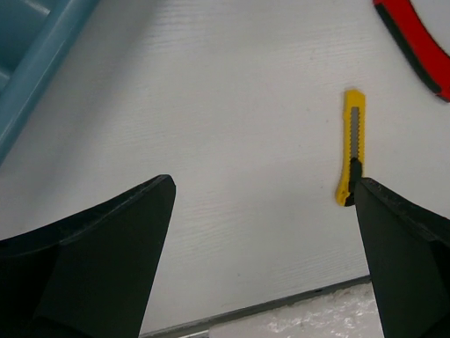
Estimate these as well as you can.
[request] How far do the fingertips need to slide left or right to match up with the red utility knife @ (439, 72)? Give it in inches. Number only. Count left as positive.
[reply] -7.0
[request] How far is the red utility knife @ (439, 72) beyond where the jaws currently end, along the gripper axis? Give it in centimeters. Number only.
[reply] 20.9
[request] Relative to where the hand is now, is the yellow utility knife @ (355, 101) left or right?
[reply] right
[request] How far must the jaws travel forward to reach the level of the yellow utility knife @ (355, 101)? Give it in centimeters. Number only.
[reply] 18.4
